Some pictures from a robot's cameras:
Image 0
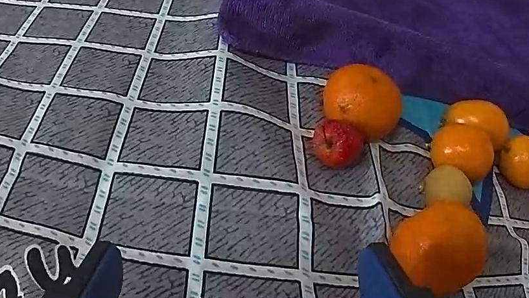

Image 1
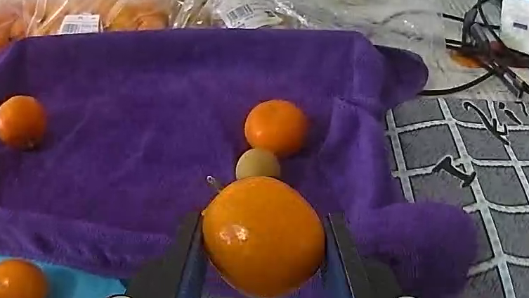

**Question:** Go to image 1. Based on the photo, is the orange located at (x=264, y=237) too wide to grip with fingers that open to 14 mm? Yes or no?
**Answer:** Yes

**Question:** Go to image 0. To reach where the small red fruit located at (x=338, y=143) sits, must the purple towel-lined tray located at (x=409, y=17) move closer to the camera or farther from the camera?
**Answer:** Closer

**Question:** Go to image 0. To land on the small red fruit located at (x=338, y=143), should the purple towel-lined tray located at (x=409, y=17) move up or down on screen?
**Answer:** Down

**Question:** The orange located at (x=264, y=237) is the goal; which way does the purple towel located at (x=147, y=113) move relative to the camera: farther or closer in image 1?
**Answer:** Closer

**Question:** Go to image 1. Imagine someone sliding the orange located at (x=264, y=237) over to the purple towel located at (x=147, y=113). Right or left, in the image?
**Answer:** Left

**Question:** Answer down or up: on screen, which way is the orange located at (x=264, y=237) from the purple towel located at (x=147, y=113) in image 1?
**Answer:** Down

